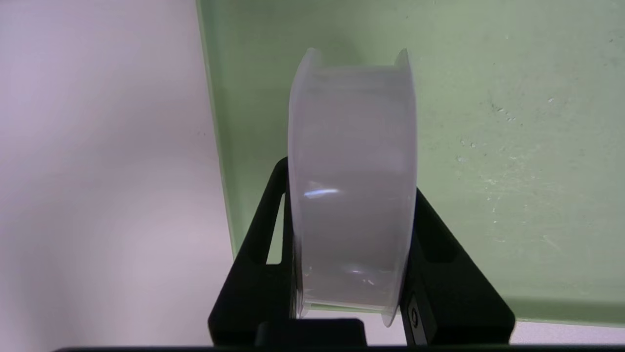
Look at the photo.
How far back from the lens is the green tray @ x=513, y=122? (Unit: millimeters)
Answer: ~169 millimeters.
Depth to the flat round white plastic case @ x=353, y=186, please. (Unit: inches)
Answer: ~4.5 inches.
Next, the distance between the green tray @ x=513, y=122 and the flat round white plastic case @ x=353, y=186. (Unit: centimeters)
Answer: ~11.3 centimeters.
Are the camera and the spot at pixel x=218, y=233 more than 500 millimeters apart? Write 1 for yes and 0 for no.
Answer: 0
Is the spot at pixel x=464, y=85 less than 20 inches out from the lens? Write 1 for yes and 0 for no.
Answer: 1
